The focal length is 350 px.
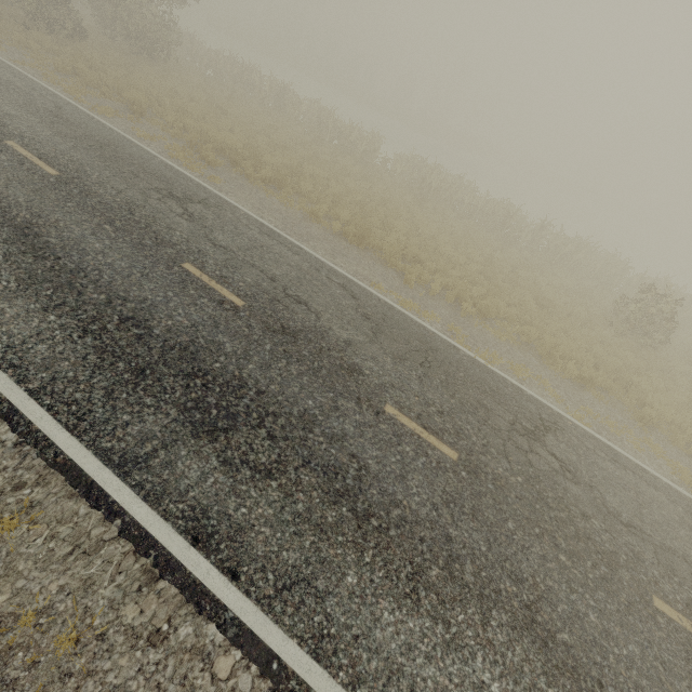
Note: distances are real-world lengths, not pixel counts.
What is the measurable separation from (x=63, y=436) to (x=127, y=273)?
11.3 feet

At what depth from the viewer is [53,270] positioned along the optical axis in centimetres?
596

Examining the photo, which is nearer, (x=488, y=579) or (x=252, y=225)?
(x=488, y=579)

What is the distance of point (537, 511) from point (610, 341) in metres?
11.0

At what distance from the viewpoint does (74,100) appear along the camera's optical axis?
1224 cm

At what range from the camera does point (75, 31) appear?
56.6 ft

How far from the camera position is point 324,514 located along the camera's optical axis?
4.57 m

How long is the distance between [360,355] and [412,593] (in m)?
4.10

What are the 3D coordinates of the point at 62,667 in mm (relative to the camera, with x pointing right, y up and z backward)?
(-2491, -2824, -3037)

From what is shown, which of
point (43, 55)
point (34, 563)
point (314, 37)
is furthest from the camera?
point (314, 37)

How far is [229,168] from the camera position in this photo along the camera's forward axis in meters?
12.9

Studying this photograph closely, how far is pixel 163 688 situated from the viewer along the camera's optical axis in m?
3.15

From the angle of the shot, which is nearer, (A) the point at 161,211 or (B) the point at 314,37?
(A) the point at 161,211

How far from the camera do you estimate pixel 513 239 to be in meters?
18.8

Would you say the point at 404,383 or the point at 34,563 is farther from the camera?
the point at 404,383

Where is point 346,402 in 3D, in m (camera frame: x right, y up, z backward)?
(0.01, -0.99, -6.06)

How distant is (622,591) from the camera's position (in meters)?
5.23

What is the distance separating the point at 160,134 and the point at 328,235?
7.71 metres

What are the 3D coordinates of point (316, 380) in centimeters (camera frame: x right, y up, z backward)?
(-53, -61, -621)

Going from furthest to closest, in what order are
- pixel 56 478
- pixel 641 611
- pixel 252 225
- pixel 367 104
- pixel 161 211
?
pixel 367 104, pixel 252 225, pixel 161 211, pixel 641 611, pixel 56 478

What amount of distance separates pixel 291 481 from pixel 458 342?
620cm
